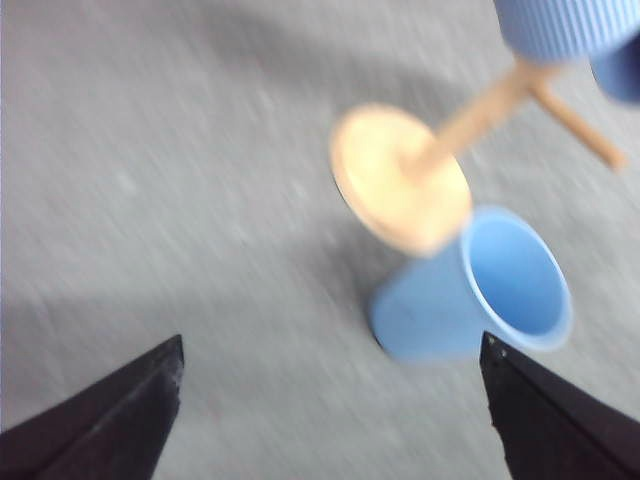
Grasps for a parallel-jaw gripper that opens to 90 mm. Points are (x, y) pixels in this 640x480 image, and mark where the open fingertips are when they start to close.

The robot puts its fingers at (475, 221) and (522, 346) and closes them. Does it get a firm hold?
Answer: No

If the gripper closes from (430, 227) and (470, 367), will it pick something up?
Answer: Yes

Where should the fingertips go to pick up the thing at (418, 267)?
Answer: [[450, 228], [501, 367]]

